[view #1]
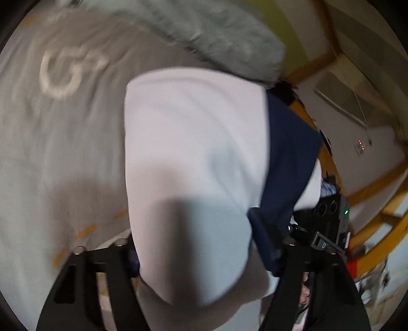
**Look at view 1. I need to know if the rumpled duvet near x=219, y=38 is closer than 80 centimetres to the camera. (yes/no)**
Yes.

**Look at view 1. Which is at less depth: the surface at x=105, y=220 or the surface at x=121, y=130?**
The surface at x=105, y=220.

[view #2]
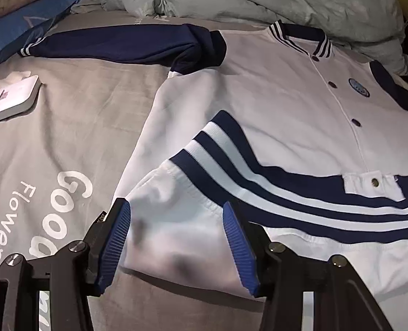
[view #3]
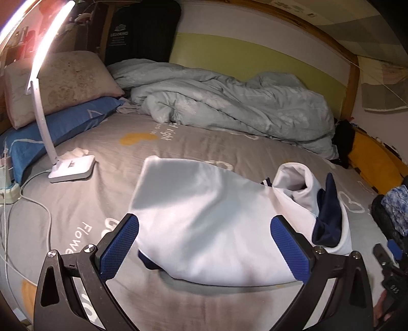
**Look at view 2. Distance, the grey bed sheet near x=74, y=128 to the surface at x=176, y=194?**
15.9 centimetres.

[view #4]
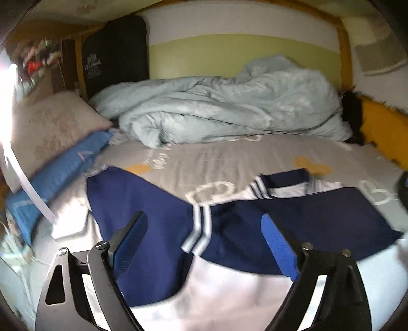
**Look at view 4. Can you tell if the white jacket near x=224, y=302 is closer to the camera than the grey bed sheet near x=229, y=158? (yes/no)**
Yes.

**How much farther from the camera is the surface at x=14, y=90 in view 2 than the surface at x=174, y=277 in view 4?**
4.6 centimetres.

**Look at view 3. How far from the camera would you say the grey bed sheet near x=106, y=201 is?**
25.4 centimetres.

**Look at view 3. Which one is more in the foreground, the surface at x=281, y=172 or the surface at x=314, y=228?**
The surface at x=314, y=228.

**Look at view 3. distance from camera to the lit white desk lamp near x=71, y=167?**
27.9 centimetres.

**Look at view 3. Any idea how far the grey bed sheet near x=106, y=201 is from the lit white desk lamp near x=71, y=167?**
15.2 centimetres.

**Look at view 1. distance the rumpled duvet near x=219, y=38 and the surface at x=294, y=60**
85.5 centimetres.

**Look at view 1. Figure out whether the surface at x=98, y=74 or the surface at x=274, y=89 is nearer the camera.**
The surface at x=98, y=74.

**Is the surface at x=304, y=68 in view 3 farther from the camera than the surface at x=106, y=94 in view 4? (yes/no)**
Yes.

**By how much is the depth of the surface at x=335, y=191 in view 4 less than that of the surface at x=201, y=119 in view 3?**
36.5 centimetres.

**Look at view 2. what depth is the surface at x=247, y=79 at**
35.2 centimetres.

